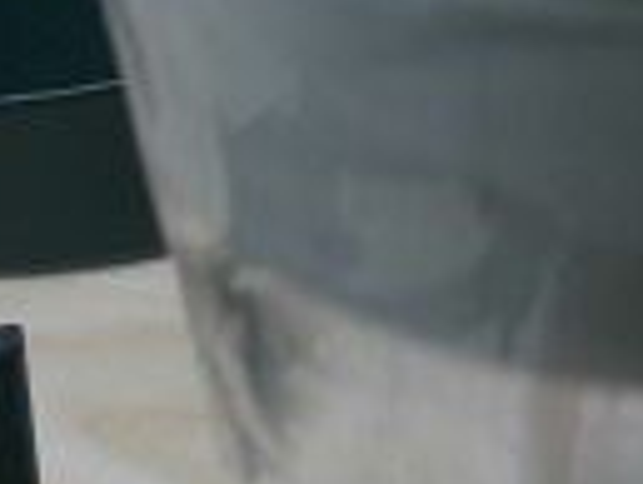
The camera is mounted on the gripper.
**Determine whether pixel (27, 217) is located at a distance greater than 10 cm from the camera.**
Yep.

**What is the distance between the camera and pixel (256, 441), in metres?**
Somewhere near 0.187 m.

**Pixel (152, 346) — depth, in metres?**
Somewhere near 0.204 m.

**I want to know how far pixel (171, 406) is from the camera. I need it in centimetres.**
Pixel (171, 406) sits about 19.3 cm away.

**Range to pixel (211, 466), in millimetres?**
About 182 mm.

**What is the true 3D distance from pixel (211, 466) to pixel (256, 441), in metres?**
Best guess: 0.009 m.

